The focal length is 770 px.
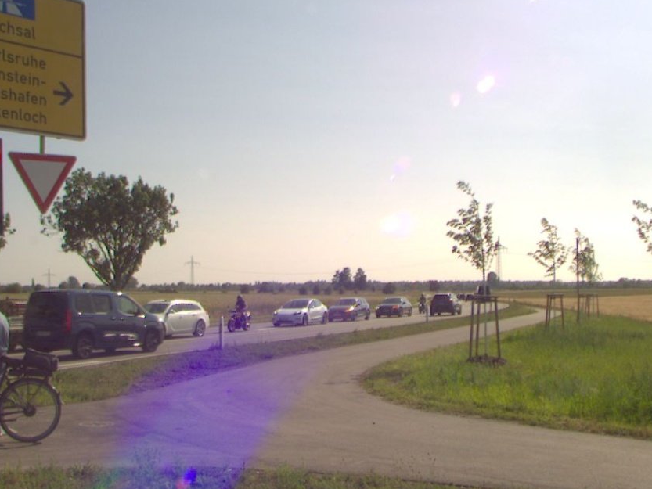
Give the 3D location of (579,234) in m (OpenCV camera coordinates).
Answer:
(15.29, -0.54, 47.54)

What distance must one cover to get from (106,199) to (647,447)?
41445 millimetres

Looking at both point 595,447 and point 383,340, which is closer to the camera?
point 595,447

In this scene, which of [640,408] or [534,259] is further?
[534,259]

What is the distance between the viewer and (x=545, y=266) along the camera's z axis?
3368cm

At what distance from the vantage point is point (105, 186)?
156 feet

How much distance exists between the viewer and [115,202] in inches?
1888

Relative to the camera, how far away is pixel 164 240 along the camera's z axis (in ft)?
159

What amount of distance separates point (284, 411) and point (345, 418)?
102 cm

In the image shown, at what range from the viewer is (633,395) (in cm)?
1411

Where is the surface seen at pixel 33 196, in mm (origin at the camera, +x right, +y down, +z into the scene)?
(-3758, -581, 9716)

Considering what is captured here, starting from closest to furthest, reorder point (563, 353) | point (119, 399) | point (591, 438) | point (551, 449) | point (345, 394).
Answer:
point (551, 449), point (591, 438), point (119, 399), point (345, 394), point (563, 353)

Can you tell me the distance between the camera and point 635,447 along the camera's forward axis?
9.58 meters

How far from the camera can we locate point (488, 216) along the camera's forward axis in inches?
858

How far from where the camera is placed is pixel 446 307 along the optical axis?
188ft

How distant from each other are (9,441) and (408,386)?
836 centimetres

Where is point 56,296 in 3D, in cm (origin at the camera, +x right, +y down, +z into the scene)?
(-693, 127, 1940)

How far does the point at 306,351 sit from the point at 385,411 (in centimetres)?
1235

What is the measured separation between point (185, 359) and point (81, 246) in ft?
106

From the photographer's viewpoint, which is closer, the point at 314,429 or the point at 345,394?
the point at 314,429

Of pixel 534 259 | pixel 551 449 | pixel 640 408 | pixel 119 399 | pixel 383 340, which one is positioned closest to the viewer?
pixel 551 449

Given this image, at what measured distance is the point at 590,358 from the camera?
23984 mm

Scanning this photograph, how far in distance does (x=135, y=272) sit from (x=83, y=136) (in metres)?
43.1
